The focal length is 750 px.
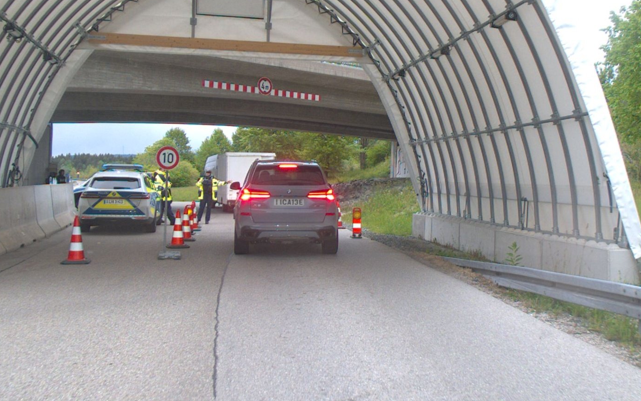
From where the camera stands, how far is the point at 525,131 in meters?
12.9

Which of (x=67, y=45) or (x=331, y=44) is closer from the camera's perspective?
(x=67, y=45)

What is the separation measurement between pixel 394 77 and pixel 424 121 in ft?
4.27

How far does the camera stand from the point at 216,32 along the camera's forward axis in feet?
63.0

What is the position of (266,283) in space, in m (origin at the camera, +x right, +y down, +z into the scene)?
(-0.75, 1.10, 10.57)

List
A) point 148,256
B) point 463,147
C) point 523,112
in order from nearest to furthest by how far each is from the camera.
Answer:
point 523,112, point 148,256, point 463,147

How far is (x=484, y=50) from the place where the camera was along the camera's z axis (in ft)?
43.6

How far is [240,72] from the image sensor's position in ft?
104

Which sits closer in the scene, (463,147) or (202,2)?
(463,147)

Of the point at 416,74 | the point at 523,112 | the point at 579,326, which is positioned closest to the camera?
the point at 579,326

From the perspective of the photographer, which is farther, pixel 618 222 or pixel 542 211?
pixel 542 211

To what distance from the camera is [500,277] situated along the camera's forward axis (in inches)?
429

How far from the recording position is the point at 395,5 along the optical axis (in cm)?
1583

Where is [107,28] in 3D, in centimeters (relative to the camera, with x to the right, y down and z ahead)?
(-531, -407, 1878)

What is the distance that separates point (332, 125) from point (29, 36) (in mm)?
32849

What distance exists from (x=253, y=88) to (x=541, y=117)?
70.8ft

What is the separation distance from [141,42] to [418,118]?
23.7 feet

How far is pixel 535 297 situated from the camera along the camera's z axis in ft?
31.3

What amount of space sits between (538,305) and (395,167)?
144 ft

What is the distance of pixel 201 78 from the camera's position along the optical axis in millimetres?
31046

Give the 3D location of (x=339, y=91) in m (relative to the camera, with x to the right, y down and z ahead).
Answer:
(0.89, -4.92, 35.21)

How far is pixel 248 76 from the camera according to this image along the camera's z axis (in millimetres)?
32376

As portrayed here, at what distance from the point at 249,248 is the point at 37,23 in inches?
241
